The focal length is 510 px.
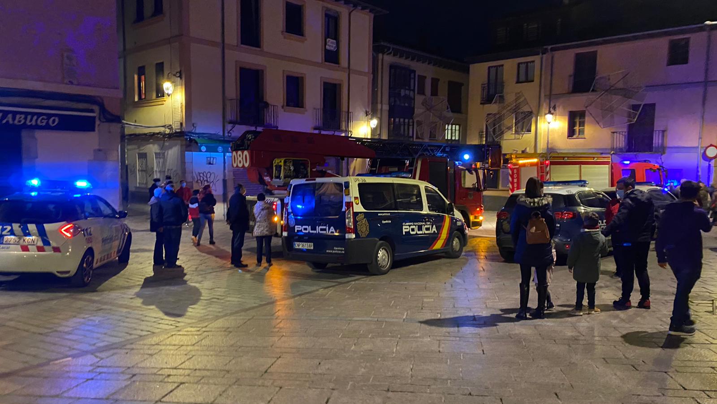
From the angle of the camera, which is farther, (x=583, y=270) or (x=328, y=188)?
(x=328, y=188)

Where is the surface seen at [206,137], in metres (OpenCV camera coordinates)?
(-6.22, -2.66, 20.77)

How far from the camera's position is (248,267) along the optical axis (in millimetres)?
10523

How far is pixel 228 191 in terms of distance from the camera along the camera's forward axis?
2173 cm

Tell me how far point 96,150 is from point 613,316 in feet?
45.5

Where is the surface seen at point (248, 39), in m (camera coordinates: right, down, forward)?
(-4.81, -7.12, 22.23)

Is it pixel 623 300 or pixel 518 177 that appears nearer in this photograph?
pixel 623 300

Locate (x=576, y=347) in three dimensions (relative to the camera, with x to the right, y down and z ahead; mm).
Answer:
(2312, 1537, 5367)

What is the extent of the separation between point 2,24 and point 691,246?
1568 centimetres

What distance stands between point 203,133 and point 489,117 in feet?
58.6

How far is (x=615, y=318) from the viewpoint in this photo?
644 centimetres

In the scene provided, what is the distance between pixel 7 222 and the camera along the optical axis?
7.96 m

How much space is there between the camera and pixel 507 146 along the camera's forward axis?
3055 centimetres

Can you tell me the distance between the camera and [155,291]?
8.23 metres

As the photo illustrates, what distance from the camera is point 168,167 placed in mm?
21422

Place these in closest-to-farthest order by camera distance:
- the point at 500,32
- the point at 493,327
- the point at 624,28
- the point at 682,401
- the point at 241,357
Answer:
the point at 682,401 < the point at 241,357 < the point at 493,327 < the point at 624,28 < the point at 500,32

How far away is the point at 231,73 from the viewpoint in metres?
21.5

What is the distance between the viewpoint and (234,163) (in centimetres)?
1362

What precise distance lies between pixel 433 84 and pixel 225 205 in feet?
61.8

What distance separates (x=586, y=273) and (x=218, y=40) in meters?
18.5

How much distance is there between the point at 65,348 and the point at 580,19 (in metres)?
31.5

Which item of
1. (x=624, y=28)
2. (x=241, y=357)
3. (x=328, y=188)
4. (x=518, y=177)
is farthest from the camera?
(x=624, y=28)

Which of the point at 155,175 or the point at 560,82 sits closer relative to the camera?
the point at 155,175
